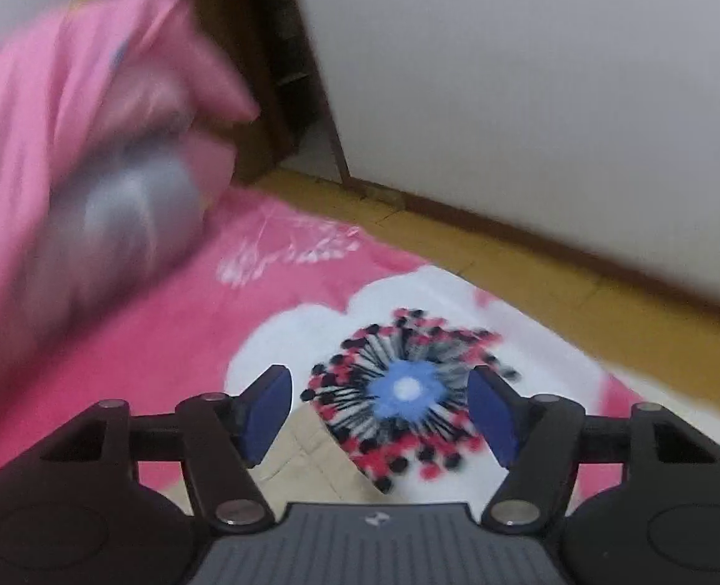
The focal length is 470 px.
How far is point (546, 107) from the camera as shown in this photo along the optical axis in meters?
1.01

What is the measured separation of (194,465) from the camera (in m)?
0.07

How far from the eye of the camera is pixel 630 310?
106.2 centimetres

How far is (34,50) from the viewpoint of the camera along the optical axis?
365mm

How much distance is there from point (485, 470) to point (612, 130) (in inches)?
38.91

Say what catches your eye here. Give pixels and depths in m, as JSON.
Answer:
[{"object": "garment", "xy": [310, 459], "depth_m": 0.222}, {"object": "white wall", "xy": [588, 69], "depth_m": 0.861}, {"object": "pink quilt", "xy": [25, 194], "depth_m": 0.334}]

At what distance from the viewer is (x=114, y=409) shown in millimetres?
89

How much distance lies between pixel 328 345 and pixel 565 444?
22.1cm

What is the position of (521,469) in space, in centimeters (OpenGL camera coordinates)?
(2.7, -3.0, -7.2)

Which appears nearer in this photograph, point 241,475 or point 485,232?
point 241,475

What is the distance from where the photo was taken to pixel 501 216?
134.8 centimetres

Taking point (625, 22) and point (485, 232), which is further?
point (485, 232)

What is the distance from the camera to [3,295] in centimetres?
33.6

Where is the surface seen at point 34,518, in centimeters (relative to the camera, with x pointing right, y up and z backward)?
(-4.9, -3.4, -5.1)

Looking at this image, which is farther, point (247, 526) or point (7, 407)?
point (7, 407)

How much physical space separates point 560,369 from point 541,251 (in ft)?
3.82

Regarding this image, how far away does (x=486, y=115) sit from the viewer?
1166 mm

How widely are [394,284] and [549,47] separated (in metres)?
0.90
